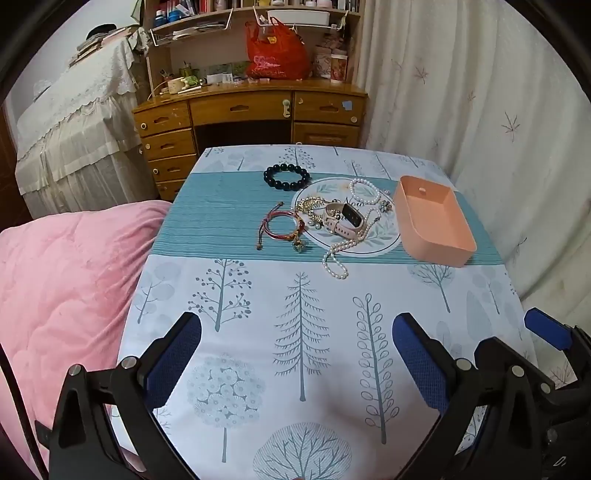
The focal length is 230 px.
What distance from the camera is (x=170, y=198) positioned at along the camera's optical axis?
128.1 centimetres

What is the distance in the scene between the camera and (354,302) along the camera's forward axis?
0.932 feet

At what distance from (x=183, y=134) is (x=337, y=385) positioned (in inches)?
48.39

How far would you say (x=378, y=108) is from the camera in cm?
81.1

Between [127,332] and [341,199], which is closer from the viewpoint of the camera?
[127,332]

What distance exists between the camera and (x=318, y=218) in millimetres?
368

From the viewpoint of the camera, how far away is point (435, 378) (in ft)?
0.212

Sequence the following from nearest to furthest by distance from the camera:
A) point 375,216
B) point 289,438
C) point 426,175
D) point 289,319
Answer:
1. point 289,438
2. point 289,319
3. point 375,216
4. point 426,175

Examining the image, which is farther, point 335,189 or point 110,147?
point 110,147

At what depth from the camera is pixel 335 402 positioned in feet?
0.672

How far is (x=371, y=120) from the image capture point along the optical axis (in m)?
0.889

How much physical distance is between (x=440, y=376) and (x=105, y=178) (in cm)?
155.3

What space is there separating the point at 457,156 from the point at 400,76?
34.6 centimetres

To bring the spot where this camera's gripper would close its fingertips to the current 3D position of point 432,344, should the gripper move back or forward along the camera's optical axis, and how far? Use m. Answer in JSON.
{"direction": "back", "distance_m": 0.053}

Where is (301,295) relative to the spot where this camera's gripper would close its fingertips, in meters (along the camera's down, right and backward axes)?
(0.024, 0.010, -0.158)

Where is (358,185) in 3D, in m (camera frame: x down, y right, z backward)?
(-0.135, 0.134, -0.448)

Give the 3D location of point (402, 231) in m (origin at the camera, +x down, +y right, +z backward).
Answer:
(-0.032, 0.183, -0.355)

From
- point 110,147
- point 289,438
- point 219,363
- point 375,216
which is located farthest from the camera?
point 110,147

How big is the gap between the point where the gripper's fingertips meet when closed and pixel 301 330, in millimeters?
143

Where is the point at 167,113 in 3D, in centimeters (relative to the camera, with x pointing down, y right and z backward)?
(-68.6, -63.9, -86.1)

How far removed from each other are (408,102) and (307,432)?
2.963 ft

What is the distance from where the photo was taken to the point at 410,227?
12.72 inches

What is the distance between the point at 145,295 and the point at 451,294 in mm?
460

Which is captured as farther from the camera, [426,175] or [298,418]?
[426,175]

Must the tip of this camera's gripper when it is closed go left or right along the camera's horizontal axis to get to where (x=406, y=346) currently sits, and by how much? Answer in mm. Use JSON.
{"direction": "right", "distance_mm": 55}

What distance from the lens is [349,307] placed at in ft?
0.916

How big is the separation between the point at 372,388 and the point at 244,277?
217 millimetres
